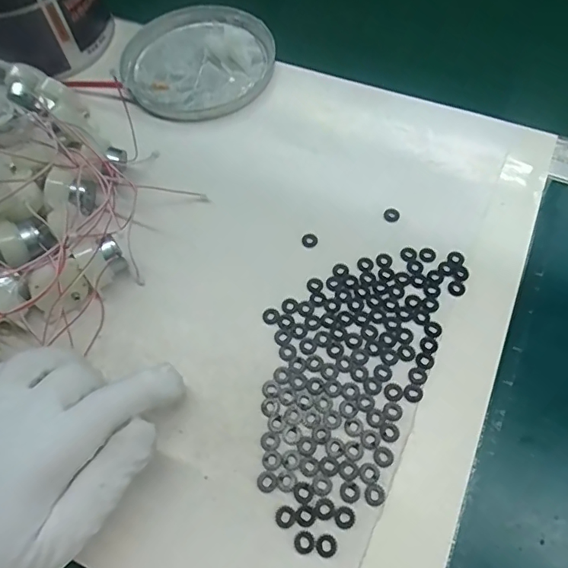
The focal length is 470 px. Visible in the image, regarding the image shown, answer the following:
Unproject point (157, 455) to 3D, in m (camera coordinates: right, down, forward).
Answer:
(-0.069, 0.094, 0.259)

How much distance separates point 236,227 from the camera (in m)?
0.333

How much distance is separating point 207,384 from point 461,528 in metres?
0.155

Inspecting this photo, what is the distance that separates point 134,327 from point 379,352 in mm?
153

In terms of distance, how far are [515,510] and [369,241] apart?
0.575 ft

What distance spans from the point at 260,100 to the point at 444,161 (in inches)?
6.17

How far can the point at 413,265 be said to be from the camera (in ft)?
1.013

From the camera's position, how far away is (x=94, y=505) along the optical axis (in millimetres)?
220

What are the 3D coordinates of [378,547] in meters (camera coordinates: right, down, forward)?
(0.047, 0.131, 0.235)

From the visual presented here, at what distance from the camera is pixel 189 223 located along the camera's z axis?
331 mm

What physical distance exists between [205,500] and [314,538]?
0.059 metres

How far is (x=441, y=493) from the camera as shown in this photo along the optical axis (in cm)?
24.4

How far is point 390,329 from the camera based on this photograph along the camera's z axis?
0.288 metres

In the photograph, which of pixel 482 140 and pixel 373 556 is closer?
pixel 373 556

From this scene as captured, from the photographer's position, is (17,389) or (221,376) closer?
(17,389)

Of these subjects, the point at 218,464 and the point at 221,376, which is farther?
the point at 221,376

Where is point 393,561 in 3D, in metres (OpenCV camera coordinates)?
(0.054, 0.136, 0.232)

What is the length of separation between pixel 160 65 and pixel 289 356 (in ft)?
0.977

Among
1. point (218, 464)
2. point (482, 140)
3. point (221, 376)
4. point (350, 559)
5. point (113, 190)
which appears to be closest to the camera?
point (350, 559)

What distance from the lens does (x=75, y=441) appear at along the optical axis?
225mm

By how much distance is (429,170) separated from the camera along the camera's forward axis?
1.127ft

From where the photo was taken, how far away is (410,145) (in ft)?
1.156

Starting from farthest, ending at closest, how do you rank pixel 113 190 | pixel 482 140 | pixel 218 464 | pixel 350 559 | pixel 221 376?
pixel 482 140, pixel 113 190, pixel 221 376, pixel 218 464, pixel 350 559
